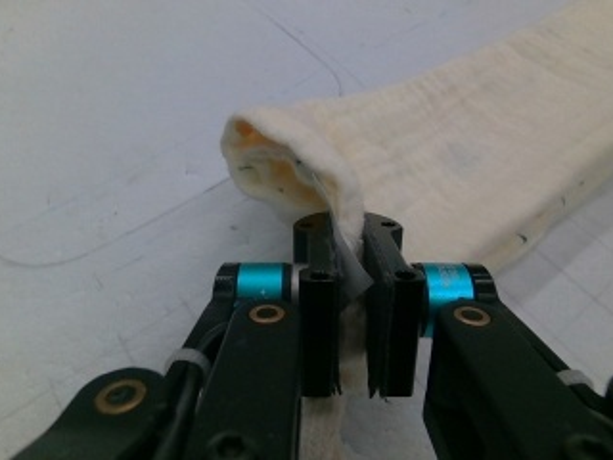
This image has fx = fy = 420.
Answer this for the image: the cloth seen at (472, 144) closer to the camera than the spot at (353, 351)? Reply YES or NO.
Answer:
NO.
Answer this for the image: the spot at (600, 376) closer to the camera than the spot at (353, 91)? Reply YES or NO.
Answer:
YES.
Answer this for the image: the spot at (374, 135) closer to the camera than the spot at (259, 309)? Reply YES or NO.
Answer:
NO.
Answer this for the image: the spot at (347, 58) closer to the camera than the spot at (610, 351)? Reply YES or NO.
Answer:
NO.
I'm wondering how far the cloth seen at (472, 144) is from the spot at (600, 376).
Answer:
Approximately 0.085 m.
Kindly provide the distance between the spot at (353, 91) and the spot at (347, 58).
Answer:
Approximately 0.023 m.
